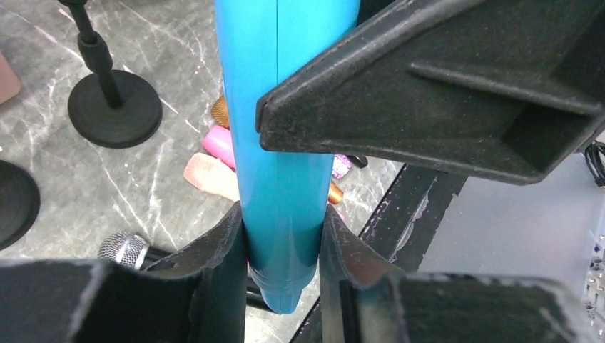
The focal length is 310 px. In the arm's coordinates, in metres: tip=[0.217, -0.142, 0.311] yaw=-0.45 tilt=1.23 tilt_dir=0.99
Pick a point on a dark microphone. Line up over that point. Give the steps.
Dark microphone: at (127, 249)
Where the gripper would land: (289, 209)
Error right in the picture ≈ -0.115 m
Error up in the picture ≈ -0.002 m
Picture right, in the arm's axes = (cos(yaw), sin(yaw)) = (cos(-0.45), sin(-0.45)) = (0.900, -0.435)
Picture up, in the arm's axes = (-sin(yaw), cos(yaw)) = (0.435, 0.900)
Move = error right * picture right + error up * picture up = -0.115 * (0.900, -0.435) + (-0.002) * (0.435, 0.900) = (-0.104, 0.048) m
Target = tip + move = (0.217, -0.142) + (-0.104, 0.048) = (0.113, -0.094) m
Distance to move = sqrt((-0.104)^2 + 0.048^2) = 0.115 m
Lined up before the move (within 0.02 m)? 0.115 >= 0.02, so no
